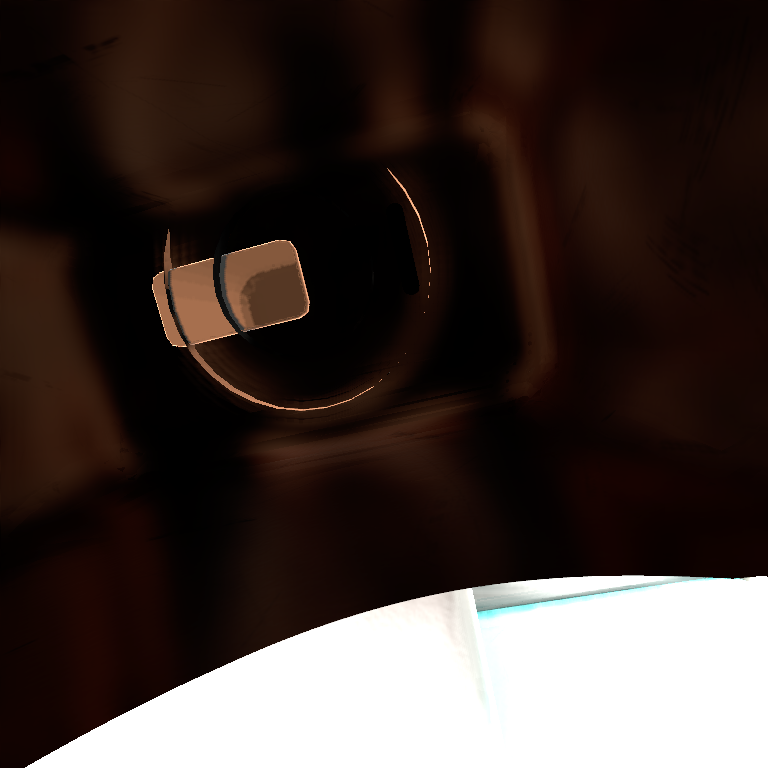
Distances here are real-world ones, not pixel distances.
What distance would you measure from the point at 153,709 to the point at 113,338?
2.17 inches

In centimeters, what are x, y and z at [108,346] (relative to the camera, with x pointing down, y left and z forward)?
(-0.6, 4.3, 6.3)

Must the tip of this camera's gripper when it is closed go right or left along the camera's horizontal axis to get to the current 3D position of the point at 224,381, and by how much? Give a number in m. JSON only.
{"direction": "left", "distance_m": 0.026}

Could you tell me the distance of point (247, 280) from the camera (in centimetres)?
6.1

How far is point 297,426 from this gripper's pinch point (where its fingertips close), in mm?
99

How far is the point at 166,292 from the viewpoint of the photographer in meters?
0.062

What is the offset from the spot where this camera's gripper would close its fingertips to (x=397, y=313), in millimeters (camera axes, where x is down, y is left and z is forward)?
(-4, -2, -98)

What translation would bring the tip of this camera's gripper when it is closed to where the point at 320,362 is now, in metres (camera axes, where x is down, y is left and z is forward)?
(0.004, 0.011, -0.096)

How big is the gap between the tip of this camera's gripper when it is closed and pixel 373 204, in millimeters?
102

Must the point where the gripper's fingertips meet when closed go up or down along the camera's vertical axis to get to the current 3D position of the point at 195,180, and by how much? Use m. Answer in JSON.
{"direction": "up", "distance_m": 0.020}

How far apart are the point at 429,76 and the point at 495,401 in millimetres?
40

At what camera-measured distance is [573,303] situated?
0.147 ft

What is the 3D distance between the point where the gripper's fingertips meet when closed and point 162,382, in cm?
10.1

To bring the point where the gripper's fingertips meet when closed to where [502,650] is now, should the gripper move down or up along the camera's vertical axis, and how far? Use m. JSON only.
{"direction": "down", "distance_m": 0.042}

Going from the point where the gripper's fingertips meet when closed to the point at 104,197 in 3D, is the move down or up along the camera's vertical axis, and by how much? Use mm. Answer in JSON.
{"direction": "up", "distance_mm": 18}

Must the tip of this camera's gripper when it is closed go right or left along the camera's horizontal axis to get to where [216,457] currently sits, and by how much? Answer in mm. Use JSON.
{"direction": "left", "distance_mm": 26}

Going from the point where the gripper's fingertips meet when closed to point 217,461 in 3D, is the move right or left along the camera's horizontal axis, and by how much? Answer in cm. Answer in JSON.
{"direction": "left", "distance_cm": 2.6}

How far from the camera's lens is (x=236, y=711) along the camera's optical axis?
3.6 centimetres

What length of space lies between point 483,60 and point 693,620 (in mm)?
70

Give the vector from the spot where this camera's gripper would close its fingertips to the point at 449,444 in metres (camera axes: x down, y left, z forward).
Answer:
(0.014, -0.007, -0.115)
